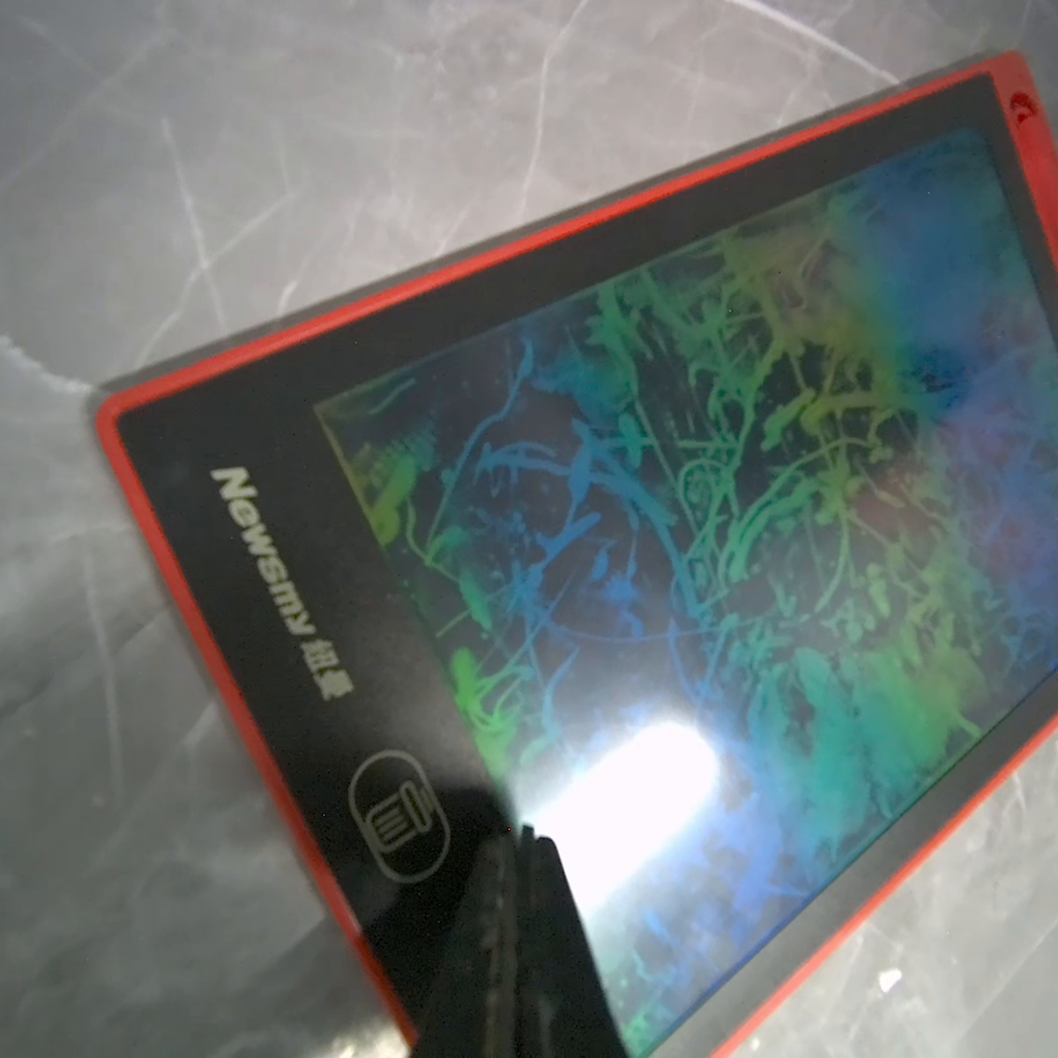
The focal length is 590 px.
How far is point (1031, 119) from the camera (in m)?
0.148
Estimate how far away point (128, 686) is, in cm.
8.5
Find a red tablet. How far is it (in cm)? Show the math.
Location: (665, 541)
Edge pixels: (552, 222), (839, 940)
Apparent size = √((839 - 552)² + (940 - 222)²) = 773 px
True size ≈ 14.4 cm
Distance = focal length × true size / apparent size = 590 × 14.4 / 773 = 11.0 cm
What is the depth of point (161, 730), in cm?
8.6
